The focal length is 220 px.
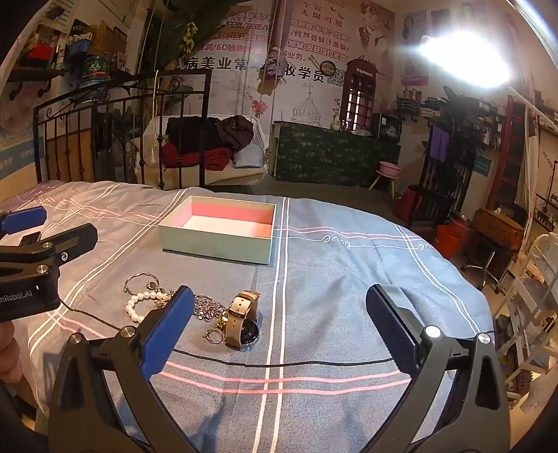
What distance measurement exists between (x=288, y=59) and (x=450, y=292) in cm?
310.8

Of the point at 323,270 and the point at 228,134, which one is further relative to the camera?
the point at 228,134

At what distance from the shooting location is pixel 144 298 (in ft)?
0.774

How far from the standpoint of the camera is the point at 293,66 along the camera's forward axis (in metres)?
2.344

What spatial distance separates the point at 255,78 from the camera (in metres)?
2.328

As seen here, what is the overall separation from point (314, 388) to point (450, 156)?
2521mm

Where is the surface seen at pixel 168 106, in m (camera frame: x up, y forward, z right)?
(1.397, 2.007, -1.294)

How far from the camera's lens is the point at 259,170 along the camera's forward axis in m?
1.637

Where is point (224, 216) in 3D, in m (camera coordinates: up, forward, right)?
(0.018, 0.479, -0.122)

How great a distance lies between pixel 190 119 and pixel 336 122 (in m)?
2.098

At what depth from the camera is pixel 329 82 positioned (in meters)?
2.541

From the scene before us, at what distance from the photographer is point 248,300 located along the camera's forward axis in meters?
0.204

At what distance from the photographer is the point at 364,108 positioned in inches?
109.04

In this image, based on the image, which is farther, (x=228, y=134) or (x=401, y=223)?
(x=401, y=223)

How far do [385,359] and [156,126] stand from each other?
7.409ft

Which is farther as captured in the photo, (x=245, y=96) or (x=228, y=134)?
(x=245, y=96)

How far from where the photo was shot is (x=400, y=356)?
62 millimetres
